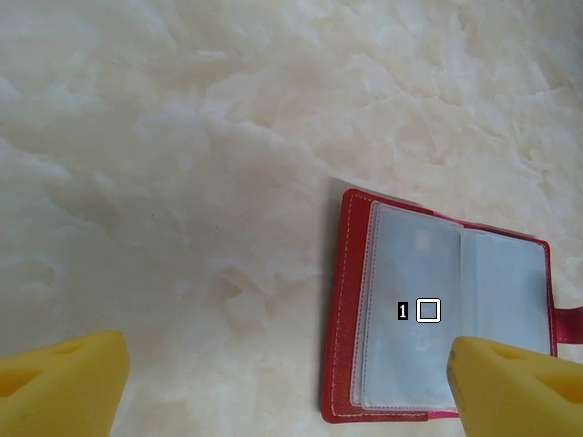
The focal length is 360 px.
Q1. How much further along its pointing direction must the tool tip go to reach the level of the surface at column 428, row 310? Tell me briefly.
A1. It's 7.0 centimetres.

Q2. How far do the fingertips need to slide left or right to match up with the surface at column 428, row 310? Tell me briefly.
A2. For the surface at column 428, row 310: 6.9 centimetres right.

